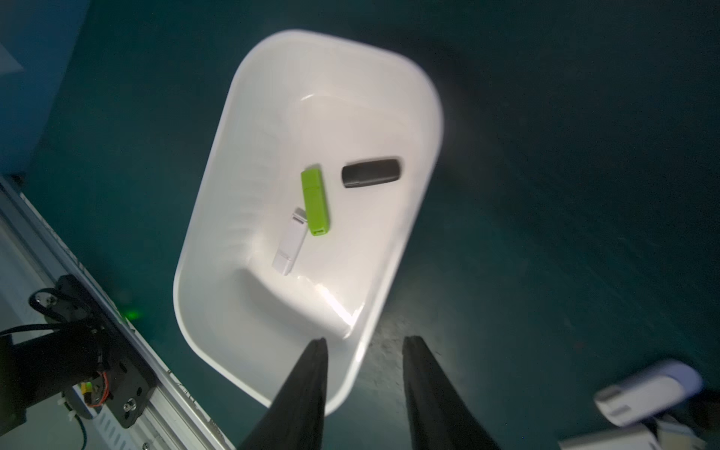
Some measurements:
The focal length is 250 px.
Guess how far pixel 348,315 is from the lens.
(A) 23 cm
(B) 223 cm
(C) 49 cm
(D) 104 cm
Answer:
A
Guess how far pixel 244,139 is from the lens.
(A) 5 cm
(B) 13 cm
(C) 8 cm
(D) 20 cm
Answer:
D
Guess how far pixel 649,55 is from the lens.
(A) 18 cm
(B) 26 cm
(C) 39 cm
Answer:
A
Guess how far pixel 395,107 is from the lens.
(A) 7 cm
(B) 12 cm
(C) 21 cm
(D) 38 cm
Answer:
C
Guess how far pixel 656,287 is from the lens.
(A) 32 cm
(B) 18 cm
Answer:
B
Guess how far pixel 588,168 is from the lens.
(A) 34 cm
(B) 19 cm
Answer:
B
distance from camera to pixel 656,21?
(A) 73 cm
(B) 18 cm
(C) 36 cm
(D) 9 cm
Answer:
B
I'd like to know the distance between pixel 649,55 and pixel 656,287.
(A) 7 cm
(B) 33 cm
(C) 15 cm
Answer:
C
